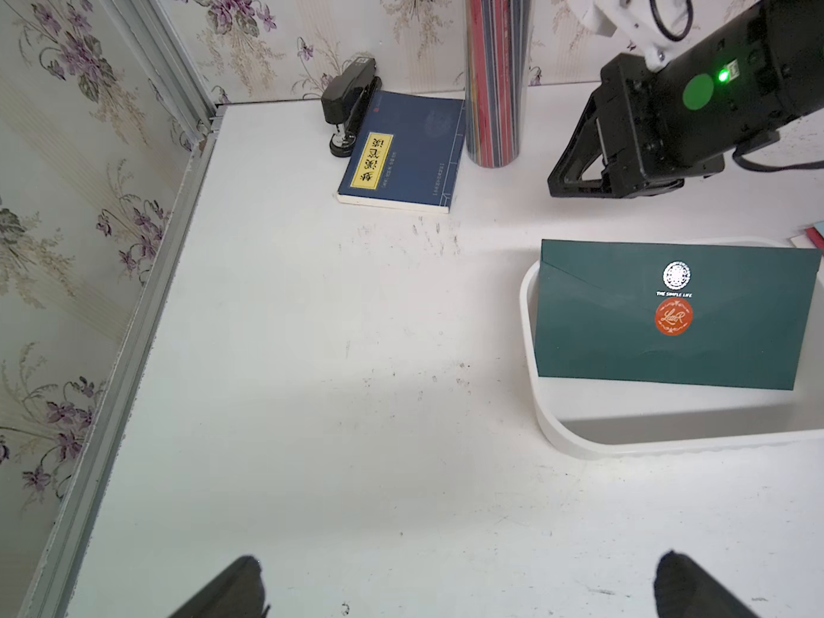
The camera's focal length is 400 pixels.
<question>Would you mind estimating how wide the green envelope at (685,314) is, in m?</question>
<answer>0.101m</answer>
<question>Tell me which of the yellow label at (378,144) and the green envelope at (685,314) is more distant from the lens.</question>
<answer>the yellow label</answer>
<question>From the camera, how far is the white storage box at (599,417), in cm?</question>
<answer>33.3cm</answer>
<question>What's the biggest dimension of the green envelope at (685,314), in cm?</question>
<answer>20.4cm</answer>
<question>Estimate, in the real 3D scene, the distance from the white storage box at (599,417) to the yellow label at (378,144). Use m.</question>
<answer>0.391m</answer>
